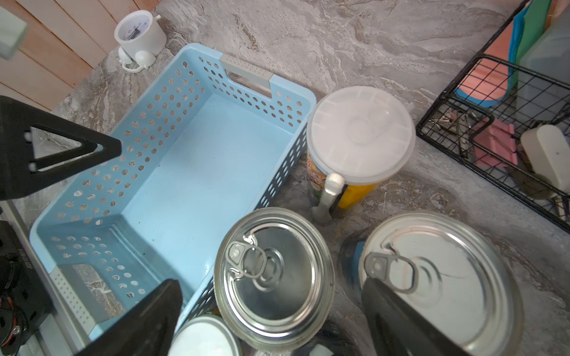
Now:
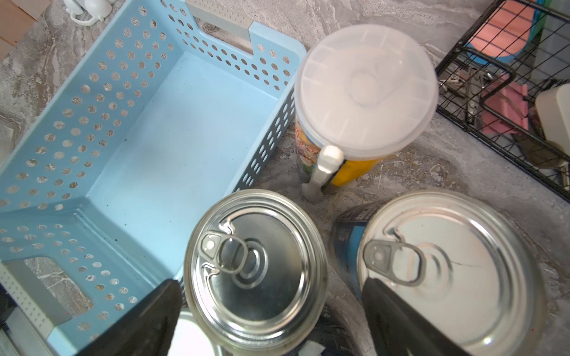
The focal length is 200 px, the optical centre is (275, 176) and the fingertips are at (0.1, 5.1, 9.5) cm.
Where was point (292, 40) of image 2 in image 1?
[305, 89]
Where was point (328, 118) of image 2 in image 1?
[332, 153]
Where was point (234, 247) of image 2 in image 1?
[255, 255]
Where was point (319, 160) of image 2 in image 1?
[326, 185]
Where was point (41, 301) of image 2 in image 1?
[86, 301]
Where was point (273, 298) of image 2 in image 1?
[287, 300]
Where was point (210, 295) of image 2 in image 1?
[235, 296]
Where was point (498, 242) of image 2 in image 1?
[479, 257]
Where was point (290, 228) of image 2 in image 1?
[302, 240]
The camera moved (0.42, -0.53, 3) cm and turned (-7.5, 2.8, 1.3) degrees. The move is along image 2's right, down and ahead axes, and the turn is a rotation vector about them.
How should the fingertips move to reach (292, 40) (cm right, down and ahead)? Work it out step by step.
Match in image 1: (305, 89)
Lens distortion: small, but non-square pixels can throw off triangulation
Depth by eye ≈ 17.9 cm
Right of the camera ≈ 1.5 cm
Down from the camera ≈ -11.3 cm
From the fingertips = (right, down, depth) - fingertips = (1.5, -11.3, 17.9) - (0.1, 5.1, 9.5) = (1.4, -16.4, 8.4) cm
Between the fingers? no
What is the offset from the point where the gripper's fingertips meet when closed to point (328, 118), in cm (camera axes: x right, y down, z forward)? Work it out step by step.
Match in image 1: (332, 153)
Lens distortion: small
Corrected for the turn = (332, 153) rotated by (7.5, -2.8, -1.3) degrees = (322, 125)
Parallax in y = 125 - 118 = 7 px, too small to triangulate
Depth by eye ≈ 9.5 cm
Right of the camera ≈ 2.5 cm
Down from the camera ≈ -2.5 cm
From the fingertips = (right, down, depth) - fingertips = (2.5, -2.5, 9.5) - (0.1, 5.1, 9.5) = (2.4, -7.6, 0.0) cm
Between the fingers? no
